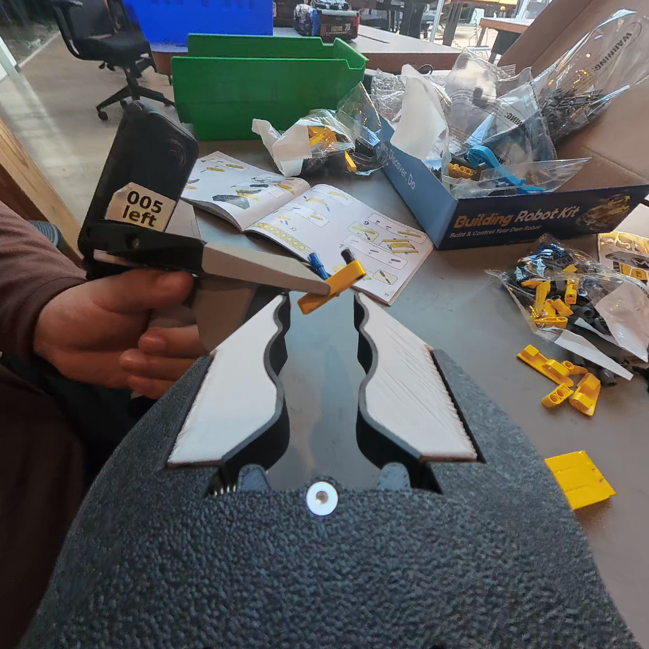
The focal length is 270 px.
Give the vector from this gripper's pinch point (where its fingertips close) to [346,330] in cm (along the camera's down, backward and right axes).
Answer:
(1.9, -7.4, 1.9)

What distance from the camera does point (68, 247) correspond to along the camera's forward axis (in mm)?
721

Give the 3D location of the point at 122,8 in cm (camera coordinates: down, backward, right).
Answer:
(-267.0, -229.9, -170.6)

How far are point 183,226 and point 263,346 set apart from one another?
0.322 meters

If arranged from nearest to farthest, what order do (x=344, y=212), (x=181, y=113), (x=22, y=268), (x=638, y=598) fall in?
(x=638, y=598) < (x=22, y=268) < (x=344, y=212) < (x=181, y=113)

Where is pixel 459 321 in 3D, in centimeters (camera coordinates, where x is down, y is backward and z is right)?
(-0.3, -23.8, 11.8)

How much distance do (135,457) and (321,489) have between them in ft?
0.141

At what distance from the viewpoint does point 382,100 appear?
42.4 cm

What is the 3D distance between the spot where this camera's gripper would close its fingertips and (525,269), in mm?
220

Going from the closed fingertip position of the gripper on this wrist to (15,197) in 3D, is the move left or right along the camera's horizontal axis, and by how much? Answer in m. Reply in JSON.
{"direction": "left", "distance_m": 0.693}

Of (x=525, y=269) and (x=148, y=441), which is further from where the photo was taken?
(x=525, y=269)

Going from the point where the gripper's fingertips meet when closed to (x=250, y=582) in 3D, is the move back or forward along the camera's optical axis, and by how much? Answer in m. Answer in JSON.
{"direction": "back", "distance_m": 0.111}

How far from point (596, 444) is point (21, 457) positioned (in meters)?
0.392

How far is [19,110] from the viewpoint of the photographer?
8.450ft

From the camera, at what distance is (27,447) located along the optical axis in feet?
0.655

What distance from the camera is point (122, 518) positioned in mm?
52

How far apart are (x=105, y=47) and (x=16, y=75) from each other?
2.621 m

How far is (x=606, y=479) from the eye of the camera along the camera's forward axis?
165 mm

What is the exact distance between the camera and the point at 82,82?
3.193 meters

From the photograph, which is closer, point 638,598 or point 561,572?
point 561,572

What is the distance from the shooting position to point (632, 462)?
0.563 ft

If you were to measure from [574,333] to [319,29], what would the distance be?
895 millimetres

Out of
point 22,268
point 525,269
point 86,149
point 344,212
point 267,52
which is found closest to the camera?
point 22,268

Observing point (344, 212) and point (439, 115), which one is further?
point (344, 212)

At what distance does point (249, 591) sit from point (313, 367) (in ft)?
0.535

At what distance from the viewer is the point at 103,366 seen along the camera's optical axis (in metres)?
0.179

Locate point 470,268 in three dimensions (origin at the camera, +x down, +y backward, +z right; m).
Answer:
(-0.057, -0.281, 0.151)
